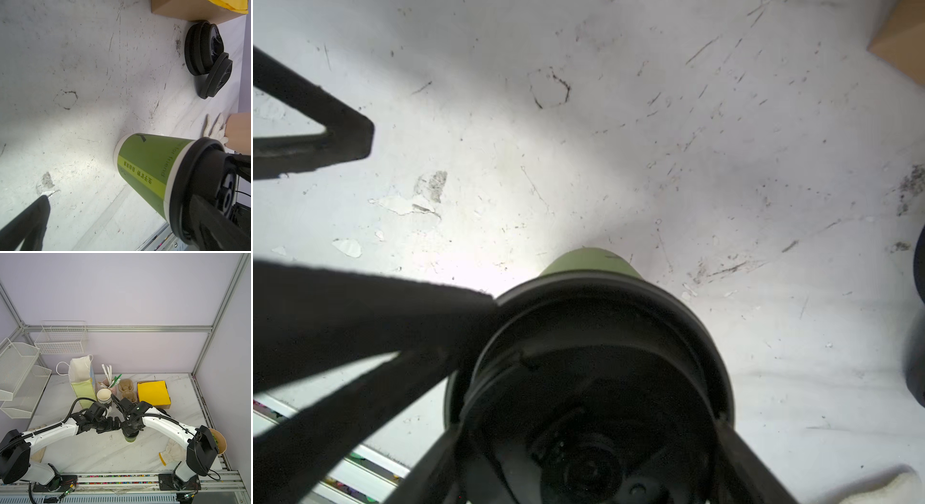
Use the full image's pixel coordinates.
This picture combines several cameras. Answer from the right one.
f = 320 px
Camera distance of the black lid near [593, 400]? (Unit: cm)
7.8cm
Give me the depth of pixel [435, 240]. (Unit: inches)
7.9in
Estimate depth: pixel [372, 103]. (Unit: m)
0.186m
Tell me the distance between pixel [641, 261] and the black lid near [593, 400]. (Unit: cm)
13.0cm
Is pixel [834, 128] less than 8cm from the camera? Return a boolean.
false
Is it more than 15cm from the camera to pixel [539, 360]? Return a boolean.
false
